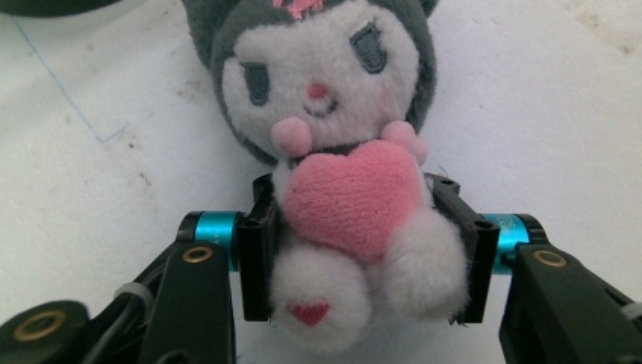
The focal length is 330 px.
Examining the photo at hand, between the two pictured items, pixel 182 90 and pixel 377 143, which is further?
pixel 182 90

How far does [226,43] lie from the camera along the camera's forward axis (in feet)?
0.29

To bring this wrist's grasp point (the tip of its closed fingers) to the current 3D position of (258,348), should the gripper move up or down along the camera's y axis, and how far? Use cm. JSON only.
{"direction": "down", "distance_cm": 4.9}

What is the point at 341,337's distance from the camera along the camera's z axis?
0.201ft

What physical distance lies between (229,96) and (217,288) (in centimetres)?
5.1

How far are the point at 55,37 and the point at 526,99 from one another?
203 mm

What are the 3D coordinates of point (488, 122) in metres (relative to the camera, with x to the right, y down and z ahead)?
(0.065, -0.023, 0.127)

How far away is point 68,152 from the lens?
0.13m

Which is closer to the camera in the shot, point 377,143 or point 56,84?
point 377,143

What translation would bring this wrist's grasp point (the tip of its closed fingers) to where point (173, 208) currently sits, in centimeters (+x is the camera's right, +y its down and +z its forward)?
(-6.6, 0.3, 1.3)

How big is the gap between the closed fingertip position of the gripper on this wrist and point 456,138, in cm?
5.0

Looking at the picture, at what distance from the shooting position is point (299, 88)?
0.264ft

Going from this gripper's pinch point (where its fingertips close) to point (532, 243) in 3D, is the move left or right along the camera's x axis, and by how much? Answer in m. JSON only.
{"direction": "right", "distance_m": 0.040}

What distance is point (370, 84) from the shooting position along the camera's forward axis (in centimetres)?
8.0

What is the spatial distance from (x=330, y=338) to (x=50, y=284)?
0.12 metres

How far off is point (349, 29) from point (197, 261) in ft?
0.21

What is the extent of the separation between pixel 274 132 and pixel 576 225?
0.11 metres

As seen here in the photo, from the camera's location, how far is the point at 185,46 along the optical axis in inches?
5.58

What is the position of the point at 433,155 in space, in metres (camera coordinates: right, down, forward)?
(0.043, -0.010, 0.125)

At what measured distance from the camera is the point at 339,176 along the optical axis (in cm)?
6.0

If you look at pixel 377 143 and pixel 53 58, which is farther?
pixel 53 58

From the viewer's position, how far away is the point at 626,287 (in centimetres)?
11.1

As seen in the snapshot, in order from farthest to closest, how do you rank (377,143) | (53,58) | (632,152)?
(53,58), (632,152), (377,143)

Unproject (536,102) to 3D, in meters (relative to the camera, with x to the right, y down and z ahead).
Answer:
(0.084, -0.031, 0.127)

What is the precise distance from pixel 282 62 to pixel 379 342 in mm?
95

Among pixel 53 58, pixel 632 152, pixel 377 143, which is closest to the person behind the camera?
pixel 377 143

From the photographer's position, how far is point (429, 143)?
12.6cm
